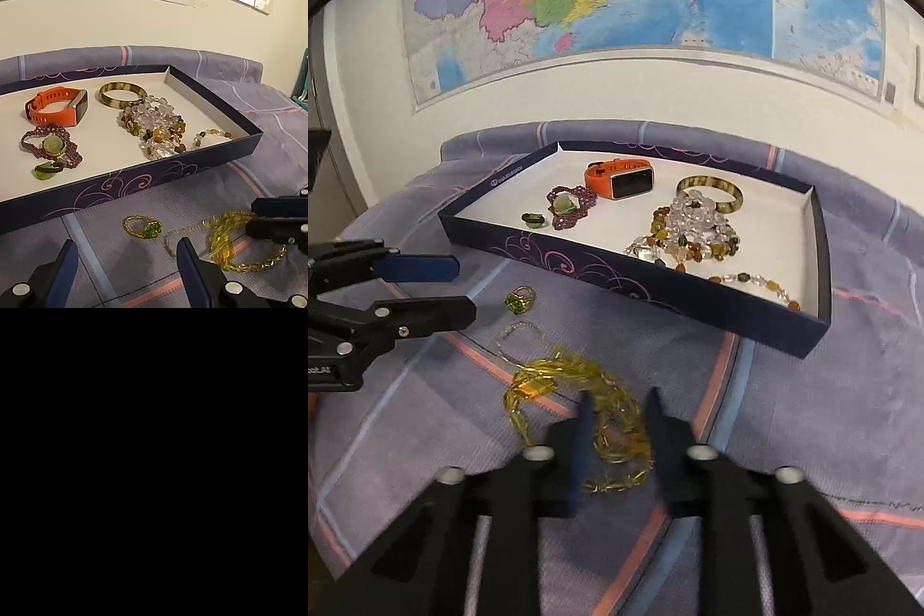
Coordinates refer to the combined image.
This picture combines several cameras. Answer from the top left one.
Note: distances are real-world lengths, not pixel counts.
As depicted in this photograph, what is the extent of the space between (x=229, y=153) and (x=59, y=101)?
200 mm

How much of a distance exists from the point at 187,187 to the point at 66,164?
0.101 m

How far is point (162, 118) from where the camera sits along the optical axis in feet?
0.813

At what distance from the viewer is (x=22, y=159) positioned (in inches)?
7.04

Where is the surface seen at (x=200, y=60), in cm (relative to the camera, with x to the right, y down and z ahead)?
(9.8, -19.3, 45.1)

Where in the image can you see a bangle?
(122, 94)

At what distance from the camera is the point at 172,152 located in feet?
0.720

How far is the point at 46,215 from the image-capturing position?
0.456 ft

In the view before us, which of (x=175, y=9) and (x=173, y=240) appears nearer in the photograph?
(x=173, y=240)

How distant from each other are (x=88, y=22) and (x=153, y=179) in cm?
28.6

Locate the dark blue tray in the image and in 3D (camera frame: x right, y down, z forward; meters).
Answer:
(87,202), at (-0.046, 0.033, 0.152)

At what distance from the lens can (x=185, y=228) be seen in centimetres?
16.1

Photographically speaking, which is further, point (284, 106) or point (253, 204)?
point (284, 106)

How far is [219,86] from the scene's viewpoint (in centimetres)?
39.2

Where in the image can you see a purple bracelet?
[52,147]

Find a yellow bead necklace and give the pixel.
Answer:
(223, 240)

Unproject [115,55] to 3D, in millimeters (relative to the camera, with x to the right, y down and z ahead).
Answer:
(-58, -163, 354)

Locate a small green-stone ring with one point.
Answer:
(143,228)

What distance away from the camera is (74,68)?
32.5cm

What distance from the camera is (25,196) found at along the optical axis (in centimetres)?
11.9

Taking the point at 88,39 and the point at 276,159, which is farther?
the point at 88,39

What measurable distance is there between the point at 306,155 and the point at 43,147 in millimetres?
332

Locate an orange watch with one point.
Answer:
[56,107]
